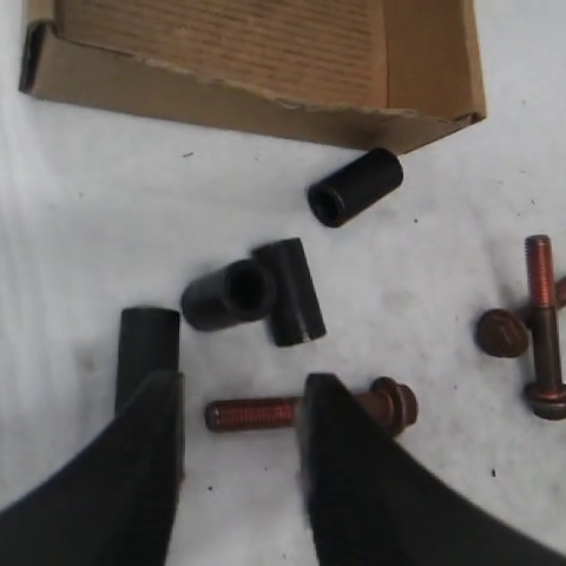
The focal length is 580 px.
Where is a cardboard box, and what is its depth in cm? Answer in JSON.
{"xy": [350, 73], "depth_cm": 22.6}
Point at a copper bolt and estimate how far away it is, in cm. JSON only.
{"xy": [550, 397], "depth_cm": 22.9}
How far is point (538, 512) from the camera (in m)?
0.229
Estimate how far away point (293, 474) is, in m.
0.188
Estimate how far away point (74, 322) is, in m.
0.167
